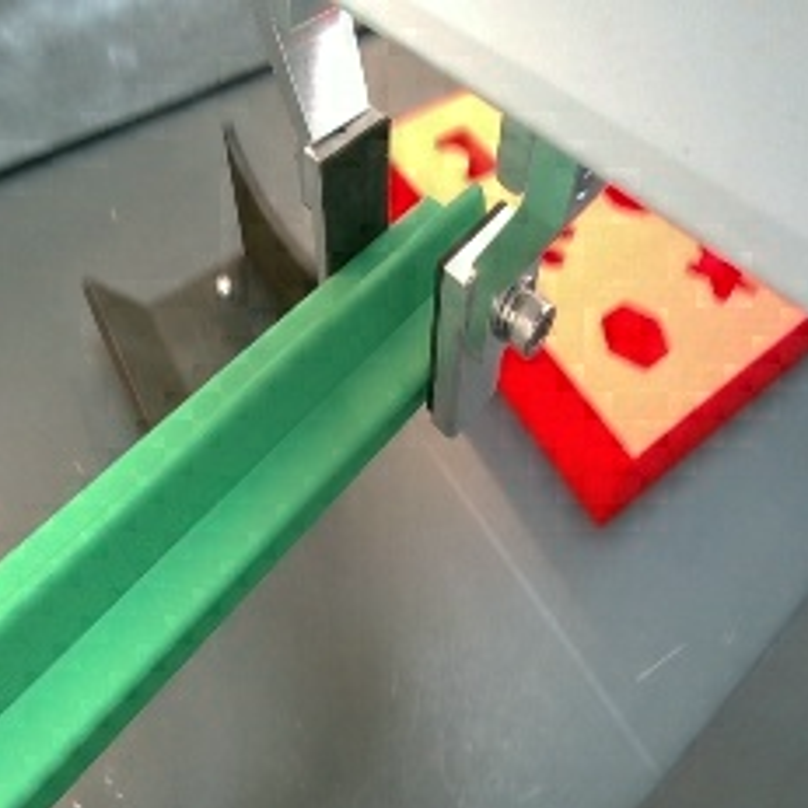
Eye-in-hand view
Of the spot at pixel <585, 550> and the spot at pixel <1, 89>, the spot at pixel <585, 550> is lower.
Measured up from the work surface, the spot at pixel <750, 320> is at 2 inches.
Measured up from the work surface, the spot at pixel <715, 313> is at 2 inches.
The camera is 10 inches above the work surface.
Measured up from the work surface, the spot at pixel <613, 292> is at 2 inches.
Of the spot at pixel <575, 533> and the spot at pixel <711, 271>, the spot at pixel <711, 271> is higher.
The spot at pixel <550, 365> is 2 inches above the work surface.
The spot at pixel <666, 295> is 2 inches above the work surface.
